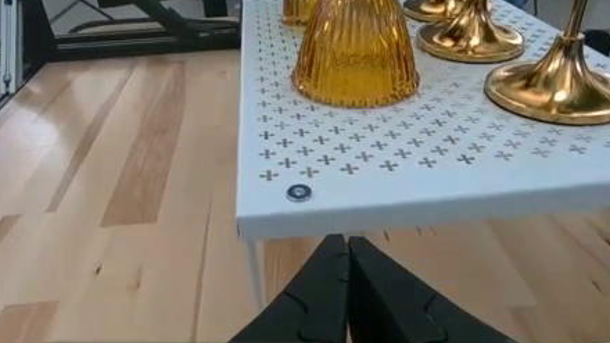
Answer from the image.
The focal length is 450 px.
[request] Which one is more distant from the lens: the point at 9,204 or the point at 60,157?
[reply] The point at 60,157 is more distant.
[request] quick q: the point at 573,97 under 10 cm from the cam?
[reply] no
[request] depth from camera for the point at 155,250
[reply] Its depth is about 33.8 cm.
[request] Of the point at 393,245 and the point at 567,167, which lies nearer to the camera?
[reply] Going with the point at 567,167.
